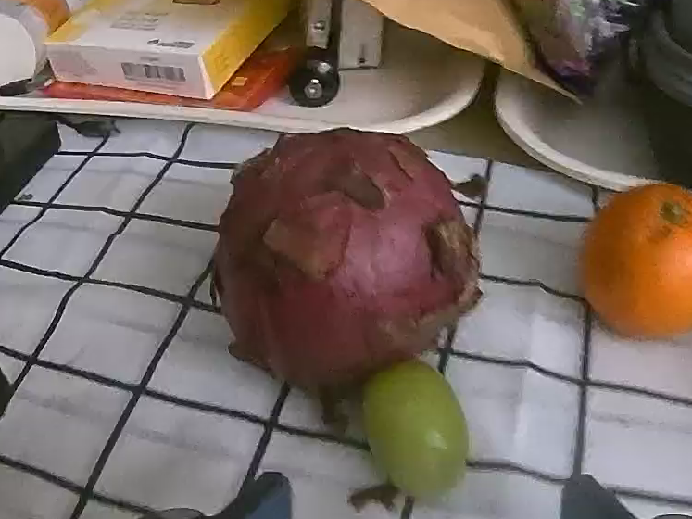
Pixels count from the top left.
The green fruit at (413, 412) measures 0.026 m across.
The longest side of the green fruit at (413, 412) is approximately 0.037 m.
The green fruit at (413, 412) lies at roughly 0.183 m from the camera.
